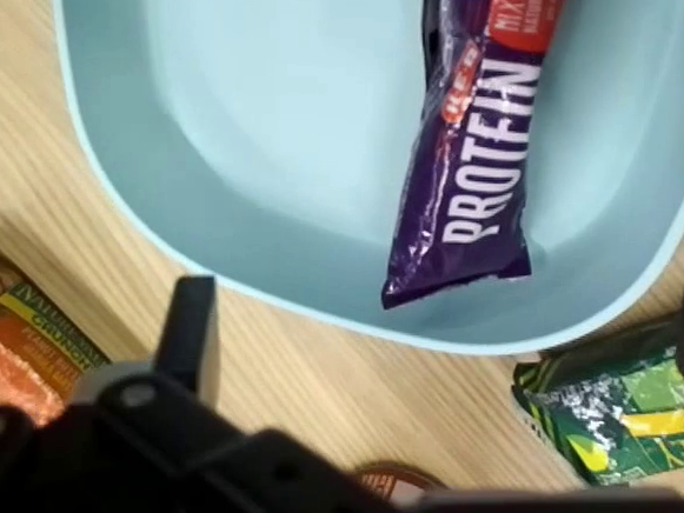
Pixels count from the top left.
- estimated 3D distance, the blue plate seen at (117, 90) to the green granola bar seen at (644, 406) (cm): 19
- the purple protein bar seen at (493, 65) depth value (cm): 20
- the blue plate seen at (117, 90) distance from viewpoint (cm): 27
